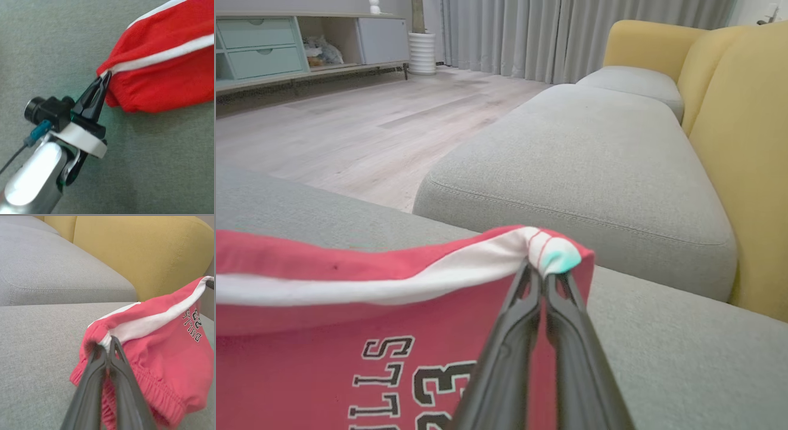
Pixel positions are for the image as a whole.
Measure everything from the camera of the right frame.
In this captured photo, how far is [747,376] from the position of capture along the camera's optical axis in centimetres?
18.8

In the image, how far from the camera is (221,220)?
0.326m

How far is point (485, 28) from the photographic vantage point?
11.399 ft

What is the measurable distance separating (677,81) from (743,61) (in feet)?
5.063

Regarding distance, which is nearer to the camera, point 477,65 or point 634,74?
point 634,74

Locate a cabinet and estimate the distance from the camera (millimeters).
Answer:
[248, 42], 1812 millimeters

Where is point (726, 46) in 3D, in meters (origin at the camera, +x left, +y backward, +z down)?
(-0.881, -1.077, -0.666)

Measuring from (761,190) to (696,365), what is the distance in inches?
16.13

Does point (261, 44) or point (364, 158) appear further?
point (261, 44)

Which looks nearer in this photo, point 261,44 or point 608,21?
point 261,44

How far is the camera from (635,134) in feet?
2.388

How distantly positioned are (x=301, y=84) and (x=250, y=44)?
0.744 m

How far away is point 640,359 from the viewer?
7.80 inches

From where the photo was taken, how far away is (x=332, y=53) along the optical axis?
2.434 m

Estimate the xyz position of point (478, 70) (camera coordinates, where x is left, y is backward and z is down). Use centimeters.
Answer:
(26.8, -371.5, -171.9)

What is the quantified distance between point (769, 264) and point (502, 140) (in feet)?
1.697

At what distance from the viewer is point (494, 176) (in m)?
0.518

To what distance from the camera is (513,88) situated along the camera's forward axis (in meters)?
2.980
